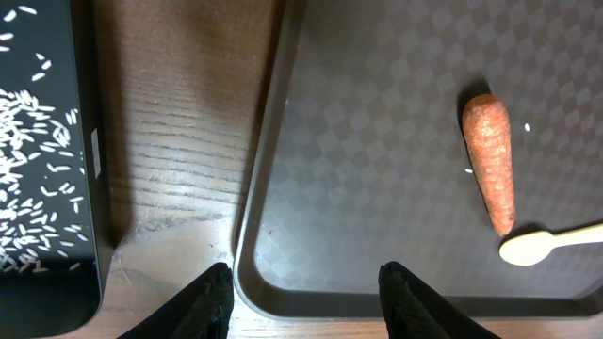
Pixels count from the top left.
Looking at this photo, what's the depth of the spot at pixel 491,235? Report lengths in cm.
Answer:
25.9 cm.
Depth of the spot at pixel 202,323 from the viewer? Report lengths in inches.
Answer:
3.0 in or so.
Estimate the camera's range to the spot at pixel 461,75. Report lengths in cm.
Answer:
About 20.2 cm from the camera.
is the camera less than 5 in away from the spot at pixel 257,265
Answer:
nope
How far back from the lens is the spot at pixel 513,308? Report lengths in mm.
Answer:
The spot at pixel 513,308 sits about 289 mm away.
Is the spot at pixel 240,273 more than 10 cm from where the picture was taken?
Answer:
yep
